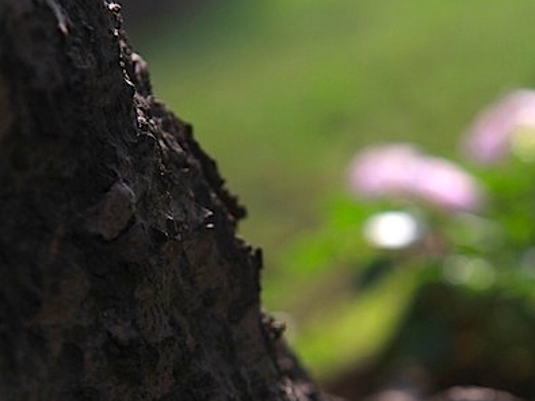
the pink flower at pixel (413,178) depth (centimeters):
126
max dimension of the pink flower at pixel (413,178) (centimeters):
8
